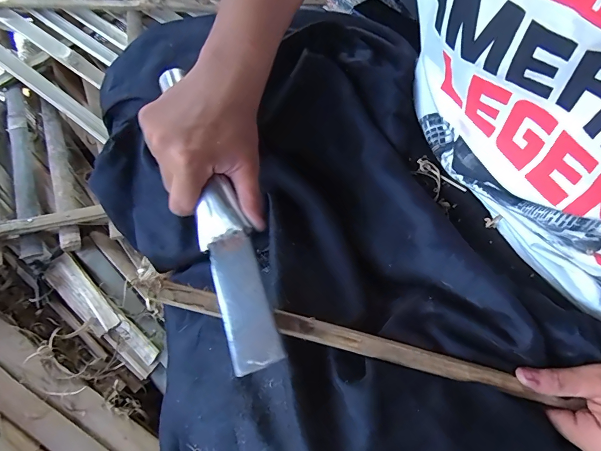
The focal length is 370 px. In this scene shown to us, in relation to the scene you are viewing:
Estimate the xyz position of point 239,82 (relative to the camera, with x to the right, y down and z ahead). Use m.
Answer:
(-0.048, -0.112, 0.286)

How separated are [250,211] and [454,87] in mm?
188

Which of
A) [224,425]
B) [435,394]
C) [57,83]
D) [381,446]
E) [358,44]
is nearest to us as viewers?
[381,446]

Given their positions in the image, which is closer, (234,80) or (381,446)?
(381,446)

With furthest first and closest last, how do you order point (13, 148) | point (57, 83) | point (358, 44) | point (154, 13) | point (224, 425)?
point (154, 13)
point (57, 83)
point (13, 148)
point (358, 44)
point (224, 425)

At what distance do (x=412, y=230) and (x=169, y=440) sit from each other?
0.265 m

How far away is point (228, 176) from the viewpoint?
289 mm

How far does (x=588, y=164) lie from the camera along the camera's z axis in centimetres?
22.2

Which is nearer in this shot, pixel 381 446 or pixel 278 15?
pixel 381 446

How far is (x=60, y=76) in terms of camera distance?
55.5 cm

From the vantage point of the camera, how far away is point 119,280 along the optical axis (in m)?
0.438

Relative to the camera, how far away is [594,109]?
0.211 meters

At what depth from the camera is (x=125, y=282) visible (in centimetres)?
42.5

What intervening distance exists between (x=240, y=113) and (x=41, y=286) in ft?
1.100

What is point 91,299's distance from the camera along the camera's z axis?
405mm

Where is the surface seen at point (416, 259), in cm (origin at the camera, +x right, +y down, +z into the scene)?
(9.7, 2.9, 30.6)

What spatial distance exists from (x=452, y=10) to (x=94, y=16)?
0.592m

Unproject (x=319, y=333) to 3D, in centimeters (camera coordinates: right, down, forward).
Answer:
(1.4, 7.9, 26.7)

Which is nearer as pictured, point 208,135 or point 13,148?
point 208,135

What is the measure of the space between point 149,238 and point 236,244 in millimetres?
154

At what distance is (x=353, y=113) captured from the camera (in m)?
0.357

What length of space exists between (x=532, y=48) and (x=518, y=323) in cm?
18.6

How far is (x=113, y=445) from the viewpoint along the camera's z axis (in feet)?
1.202
